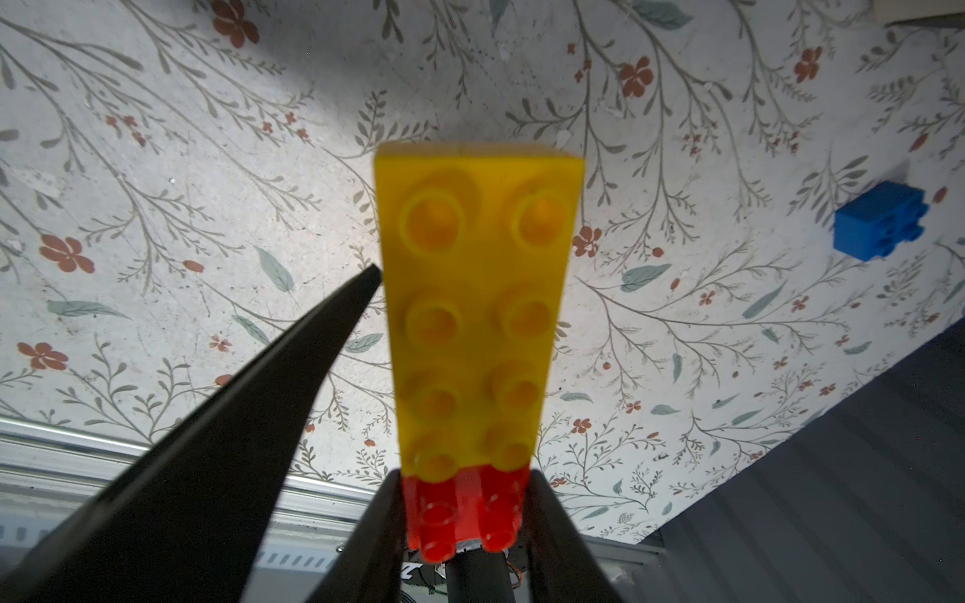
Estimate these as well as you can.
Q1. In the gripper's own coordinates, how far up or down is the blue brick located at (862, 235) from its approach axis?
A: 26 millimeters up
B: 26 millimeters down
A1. A

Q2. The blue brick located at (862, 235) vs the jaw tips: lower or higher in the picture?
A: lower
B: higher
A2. B

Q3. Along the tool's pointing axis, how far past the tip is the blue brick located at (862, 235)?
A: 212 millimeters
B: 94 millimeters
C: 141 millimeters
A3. C

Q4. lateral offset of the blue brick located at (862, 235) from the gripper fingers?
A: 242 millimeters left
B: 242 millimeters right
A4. B

